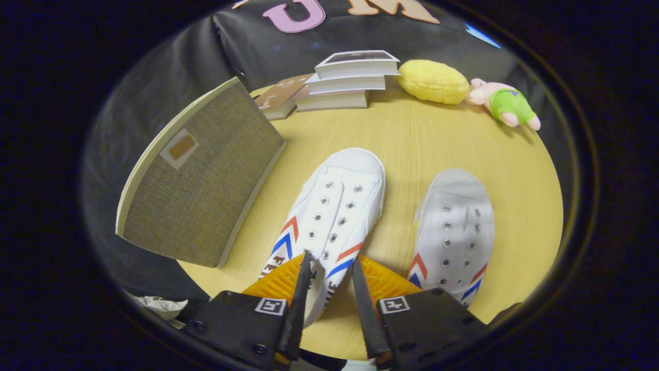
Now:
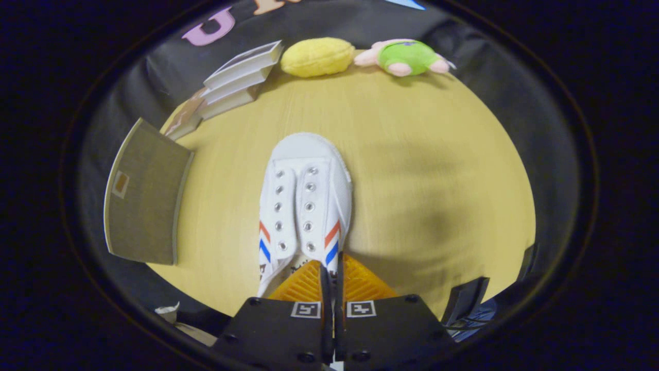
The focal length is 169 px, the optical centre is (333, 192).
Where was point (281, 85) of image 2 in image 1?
[396, 100]
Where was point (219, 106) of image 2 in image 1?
[323, 100]
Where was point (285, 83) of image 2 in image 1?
[401, 99]
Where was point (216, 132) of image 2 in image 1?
[318, 128]
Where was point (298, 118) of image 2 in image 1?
[428, 143]
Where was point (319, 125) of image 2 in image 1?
[451, 158]
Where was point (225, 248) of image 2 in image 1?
hidden
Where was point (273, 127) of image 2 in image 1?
[401, 144]
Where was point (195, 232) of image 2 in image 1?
[267, 240]
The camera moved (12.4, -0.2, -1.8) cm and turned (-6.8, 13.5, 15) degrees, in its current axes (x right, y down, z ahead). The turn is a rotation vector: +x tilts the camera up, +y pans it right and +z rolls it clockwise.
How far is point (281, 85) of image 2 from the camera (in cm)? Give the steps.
Match in image 1: (396, 100)
Lens distortion: too large to triangulate
Estimated depth ≈ 30.8 cm
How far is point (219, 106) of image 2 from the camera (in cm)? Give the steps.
Match in image 1: (323, 100)
Lens distortion: too large to triangulate
Estimated depth ≈ 28.5 cm
